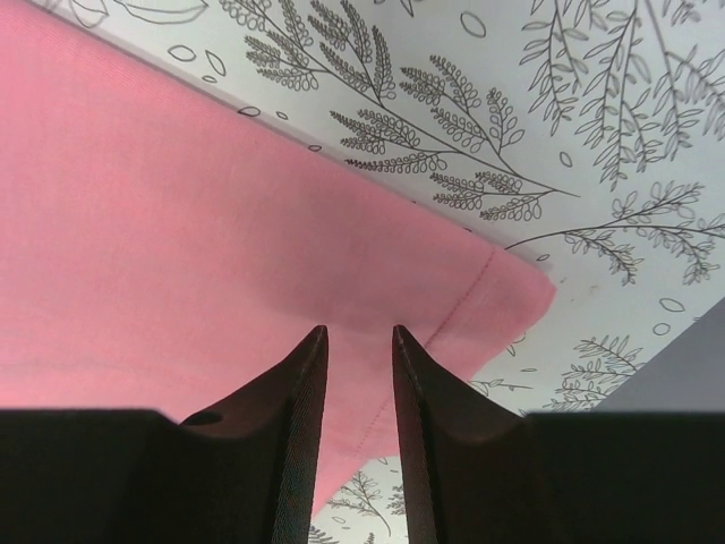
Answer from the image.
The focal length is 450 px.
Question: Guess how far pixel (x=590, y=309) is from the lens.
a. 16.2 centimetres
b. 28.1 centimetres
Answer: a

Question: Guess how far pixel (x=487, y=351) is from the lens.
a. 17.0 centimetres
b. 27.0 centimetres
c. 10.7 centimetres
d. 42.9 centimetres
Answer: a

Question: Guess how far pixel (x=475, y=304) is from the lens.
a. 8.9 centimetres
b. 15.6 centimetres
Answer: b

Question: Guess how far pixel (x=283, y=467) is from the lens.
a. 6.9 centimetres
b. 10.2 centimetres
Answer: a

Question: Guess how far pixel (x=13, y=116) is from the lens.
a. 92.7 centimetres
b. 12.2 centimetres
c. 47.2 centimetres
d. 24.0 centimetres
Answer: b

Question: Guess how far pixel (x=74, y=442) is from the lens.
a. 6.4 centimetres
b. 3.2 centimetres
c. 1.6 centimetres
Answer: b

